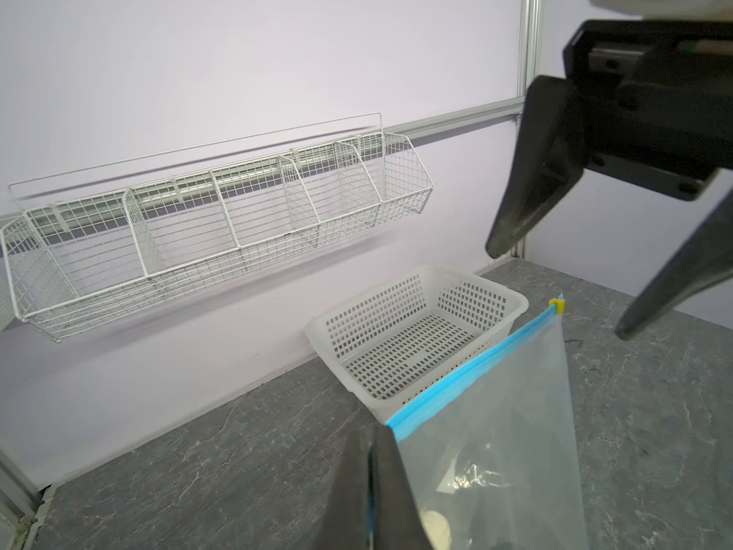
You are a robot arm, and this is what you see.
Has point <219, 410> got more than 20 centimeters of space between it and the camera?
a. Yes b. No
a.
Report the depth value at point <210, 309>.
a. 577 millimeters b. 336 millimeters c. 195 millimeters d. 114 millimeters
a.
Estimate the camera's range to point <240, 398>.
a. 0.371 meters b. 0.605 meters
b.
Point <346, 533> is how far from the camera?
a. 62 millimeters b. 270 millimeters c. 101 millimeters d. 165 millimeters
a.
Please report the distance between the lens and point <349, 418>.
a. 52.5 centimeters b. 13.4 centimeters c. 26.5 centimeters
a.
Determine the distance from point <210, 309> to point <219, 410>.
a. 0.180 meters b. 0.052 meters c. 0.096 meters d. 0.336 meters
a.
